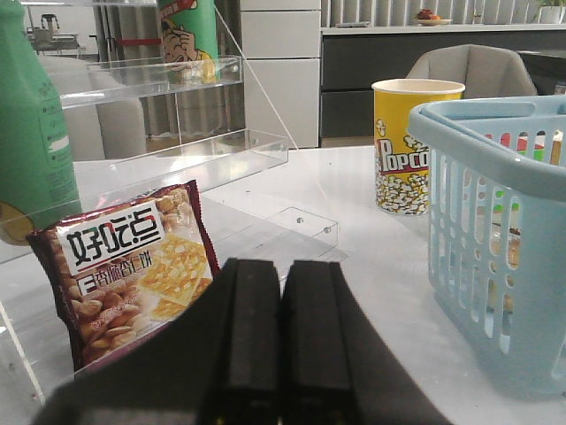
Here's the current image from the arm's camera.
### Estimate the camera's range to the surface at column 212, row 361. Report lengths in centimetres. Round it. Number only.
7

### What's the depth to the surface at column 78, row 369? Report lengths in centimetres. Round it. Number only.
33

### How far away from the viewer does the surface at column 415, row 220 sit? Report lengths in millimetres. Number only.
602

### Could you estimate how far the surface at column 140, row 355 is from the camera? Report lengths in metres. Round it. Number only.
0.07

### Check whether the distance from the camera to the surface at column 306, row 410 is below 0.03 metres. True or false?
False.

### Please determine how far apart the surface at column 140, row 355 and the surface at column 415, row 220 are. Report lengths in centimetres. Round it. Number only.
57

